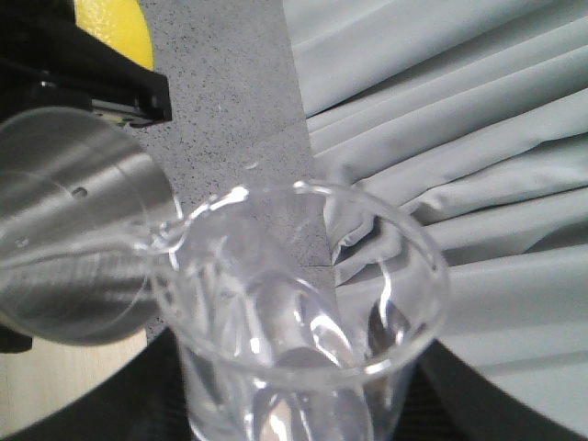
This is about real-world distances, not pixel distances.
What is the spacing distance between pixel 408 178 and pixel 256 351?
1.483 feet

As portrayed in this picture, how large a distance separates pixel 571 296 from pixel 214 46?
0.43 meters

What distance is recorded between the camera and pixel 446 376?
3.14 inches

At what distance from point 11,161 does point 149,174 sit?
0.03m

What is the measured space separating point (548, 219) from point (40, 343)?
17.09 inches

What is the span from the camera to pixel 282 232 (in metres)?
0.14

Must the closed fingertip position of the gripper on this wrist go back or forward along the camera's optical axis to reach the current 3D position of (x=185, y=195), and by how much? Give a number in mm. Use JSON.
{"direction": "forward", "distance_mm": 233}

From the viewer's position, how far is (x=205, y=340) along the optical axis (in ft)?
0.34

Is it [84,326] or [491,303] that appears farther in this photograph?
[491,303]

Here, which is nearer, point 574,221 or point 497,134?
point 574,221

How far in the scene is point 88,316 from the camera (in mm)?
97

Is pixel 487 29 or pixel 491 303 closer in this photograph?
pixel 491 303

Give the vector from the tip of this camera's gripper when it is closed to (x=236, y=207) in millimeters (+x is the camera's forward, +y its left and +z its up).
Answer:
(10, 18, 33)

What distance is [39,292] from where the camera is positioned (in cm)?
9.4

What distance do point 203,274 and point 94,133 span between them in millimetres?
38

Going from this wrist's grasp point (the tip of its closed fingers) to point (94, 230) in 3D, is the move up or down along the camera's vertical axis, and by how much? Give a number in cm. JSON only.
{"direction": "up", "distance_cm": 2.7}

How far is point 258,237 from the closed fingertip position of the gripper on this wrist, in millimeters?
27

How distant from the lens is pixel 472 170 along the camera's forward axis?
0.48m

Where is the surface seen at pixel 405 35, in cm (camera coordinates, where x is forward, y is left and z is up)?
(54.7, -13.1, 21.2)

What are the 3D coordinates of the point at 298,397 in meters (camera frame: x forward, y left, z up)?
(0.081, 0.000, -0.034)

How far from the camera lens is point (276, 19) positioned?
1.987ft

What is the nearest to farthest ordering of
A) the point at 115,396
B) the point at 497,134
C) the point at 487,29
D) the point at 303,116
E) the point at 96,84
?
1. the point at 115,396
2. the point at 96,84
3. the point at 497,134
4. the point at 487,29
5. the point at 303,116

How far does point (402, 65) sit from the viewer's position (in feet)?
1.83

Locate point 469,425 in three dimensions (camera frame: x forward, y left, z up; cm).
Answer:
(6.5, -2.5, -3.1)

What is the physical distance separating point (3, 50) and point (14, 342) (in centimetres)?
7.6

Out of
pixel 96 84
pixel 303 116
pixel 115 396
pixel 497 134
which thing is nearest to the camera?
pixel 115 396

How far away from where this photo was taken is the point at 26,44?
0.389 ft
